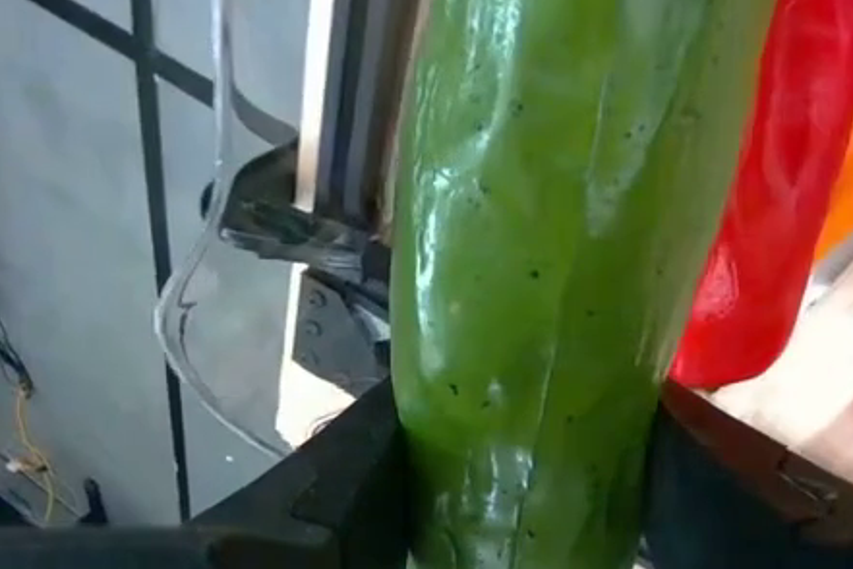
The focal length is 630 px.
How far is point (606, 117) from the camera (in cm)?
6.8
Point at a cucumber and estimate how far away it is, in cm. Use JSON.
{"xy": [583, 86], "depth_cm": 6.7}
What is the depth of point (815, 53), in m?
0.113
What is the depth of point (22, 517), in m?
4.293
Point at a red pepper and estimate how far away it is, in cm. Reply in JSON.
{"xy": [751, 293], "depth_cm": 13.0}
